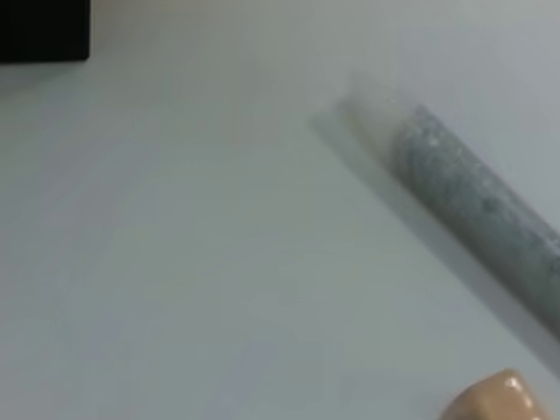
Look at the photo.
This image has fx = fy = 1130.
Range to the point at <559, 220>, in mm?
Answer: 272 mm
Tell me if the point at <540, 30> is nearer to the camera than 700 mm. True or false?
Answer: True
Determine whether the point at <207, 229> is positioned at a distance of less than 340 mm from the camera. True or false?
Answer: True
